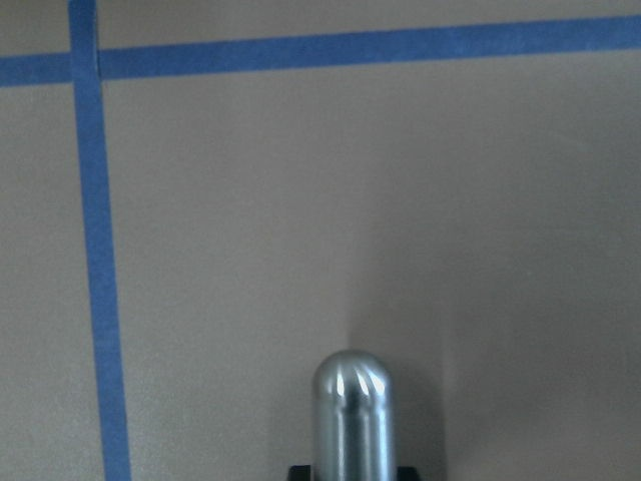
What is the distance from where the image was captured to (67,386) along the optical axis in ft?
0.538

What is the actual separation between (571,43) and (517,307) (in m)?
0.082

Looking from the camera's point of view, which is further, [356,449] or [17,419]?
[17,419]

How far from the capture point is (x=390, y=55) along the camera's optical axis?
14.5 cm

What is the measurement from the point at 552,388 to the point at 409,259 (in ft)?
0.206

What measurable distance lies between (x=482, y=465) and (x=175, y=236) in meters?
0.128

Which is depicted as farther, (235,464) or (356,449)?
(235,464)

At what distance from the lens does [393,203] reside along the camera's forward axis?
14.9 cm

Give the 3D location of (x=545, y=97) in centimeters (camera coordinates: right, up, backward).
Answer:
(6.9, 4.5, -14.2)

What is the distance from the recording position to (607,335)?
5.83 inches

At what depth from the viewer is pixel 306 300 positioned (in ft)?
0.503

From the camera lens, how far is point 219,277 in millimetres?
155

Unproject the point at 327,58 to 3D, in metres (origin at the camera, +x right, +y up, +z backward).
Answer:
(0.002, 0.058, -0.146)

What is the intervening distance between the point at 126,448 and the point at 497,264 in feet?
0.466

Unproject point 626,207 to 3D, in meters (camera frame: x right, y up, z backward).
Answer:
(0.095, 0.011, -0.144)

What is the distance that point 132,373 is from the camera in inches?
6.36

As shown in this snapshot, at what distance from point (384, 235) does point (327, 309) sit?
0.030m

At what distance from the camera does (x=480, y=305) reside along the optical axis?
150 mm

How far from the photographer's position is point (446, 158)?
0.147 meters

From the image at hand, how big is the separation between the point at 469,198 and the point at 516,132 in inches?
0.97
